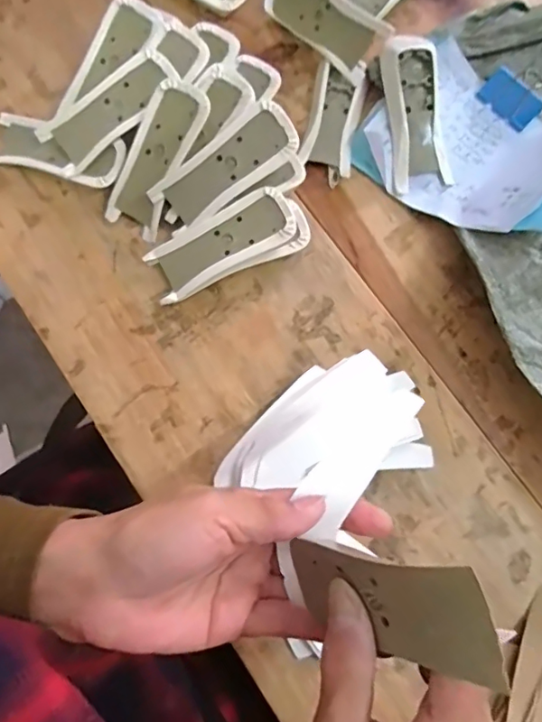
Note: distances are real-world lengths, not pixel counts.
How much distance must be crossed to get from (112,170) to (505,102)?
0.335 m

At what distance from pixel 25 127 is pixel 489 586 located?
1.661 ft

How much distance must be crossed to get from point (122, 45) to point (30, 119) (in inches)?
3.91

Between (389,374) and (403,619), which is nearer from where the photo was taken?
(403,619)

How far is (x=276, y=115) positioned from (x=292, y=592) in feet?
1.059

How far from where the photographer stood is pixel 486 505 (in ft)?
1.243

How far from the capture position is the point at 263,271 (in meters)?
0.414

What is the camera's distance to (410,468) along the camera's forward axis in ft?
1.249

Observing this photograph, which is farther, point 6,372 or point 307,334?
point 6,372

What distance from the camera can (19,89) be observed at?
0.445 m

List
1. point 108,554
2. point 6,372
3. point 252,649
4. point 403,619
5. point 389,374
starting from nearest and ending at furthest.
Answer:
point 403,619 < point 108,554 < point 252,649 < point 389,374 < point 6,372

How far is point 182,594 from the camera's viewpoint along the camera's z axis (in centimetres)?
24.1

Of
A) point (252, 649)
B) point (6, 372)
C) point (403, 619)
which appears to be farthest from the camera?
point (6, 372)

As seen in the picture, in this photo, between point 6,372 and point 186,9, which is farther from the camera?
point 6,372

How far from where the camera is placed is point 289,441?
0.362m

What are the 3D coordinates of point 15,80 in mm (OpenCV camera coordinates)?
(-221, -243, 446)

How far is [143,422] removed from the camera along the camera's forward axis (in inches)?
15.14

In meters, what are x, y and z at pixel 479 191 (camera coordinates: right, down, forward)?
(0.169, -0.137, 0.418)

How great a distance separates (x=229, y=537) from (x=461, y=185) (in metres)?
0.345

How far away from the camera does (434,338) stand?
1.335 feet

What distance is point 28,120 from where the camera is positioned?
0.428m

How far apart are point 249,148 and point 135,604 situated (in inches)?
12.45

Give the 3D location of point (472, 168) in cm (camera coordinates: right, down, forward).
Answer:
(17.0, -16.3, 43.5)
